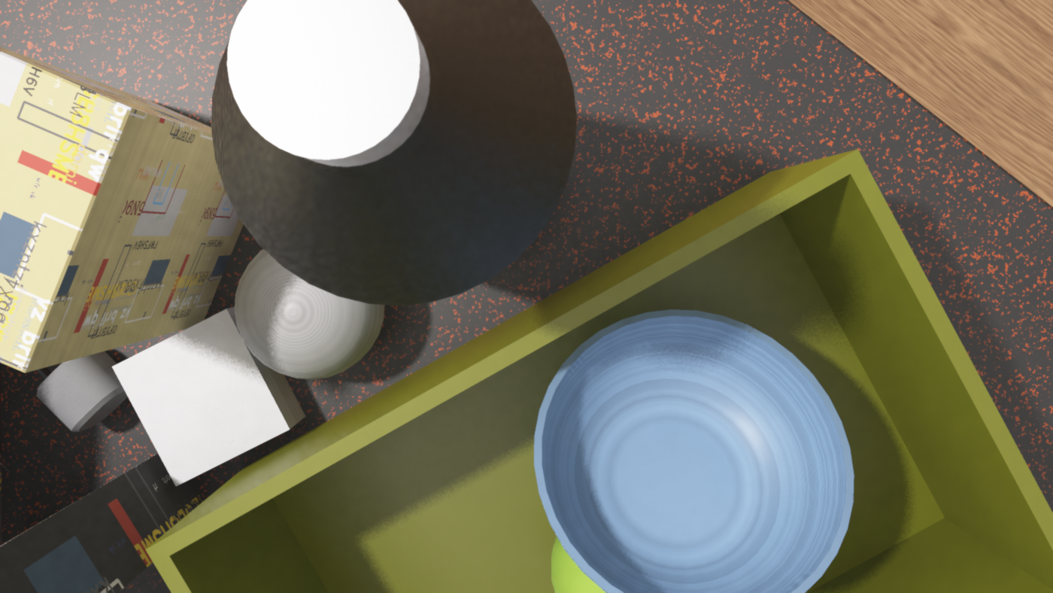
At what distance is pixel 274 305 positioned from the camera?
1.290 ft

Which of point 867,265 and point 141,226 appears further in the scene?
point 867,265

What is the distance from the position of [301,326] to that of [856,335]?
0.840 ft

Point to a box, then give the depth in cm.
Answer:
(101, 217), 30.2 cm

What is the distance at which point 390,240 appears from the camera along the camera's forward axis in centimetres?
19.5

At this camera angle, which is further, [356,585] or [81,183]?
[356,585]

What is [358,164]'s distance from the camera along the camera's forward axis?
160mm

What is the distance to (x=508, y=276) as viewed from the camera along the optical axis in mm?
458

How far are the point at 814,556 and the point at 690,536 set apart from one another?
52 millimetres

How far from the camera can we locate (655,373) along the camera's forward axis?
41.1 cm

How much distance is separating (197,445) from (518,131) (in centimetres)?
29.7

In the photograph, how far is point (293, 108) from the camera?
0.477 feet

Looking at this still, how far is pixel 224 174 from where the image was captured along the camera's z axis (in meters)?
0.22

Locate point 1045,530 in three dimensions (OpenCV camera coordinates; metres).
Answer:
(0.193, 0.087, 0.345)

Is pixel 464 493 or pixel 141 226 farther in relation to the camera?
pixel 464 493

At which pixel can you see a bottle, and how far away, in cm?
[393,139], 15.2 cm

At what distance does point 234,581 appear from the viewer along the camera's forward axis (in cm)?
38.1

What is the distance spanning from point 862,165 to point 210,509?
0.27 metres

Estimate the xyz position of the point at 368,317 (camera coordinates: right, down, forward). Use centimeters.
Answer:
(-7.0, 0.9, 41.0)
